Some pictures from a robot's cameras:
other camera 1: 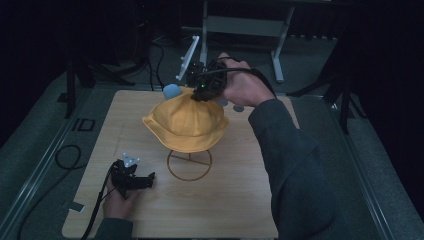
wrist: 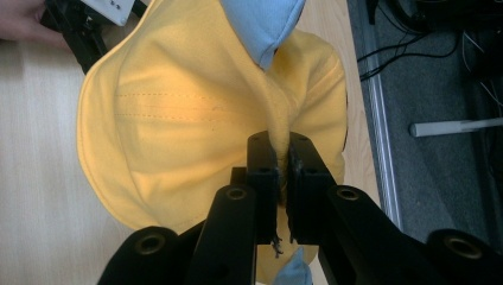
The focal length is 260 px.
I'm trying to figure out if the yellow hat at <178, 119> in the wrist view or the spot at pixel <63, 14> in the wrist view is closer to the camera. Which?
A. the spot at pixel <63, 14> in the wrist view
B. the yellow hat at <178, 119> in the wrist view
B

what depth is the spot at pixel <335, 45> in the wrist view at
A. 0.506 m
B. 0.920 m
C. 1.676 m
A

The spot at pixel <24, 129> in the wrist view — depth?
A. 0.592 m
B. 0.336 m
B

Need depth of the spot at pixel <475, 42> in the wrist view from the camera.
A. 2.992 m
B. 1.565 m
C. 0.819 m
B

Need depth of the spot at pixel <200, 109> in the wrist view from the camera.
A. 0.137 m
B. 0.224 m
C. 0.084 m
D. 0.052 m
A

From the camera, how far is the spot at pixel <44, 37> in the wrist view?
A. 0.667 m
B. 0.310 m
B

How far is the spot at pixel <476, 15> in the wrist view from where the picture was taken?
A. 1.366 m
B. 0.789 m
A

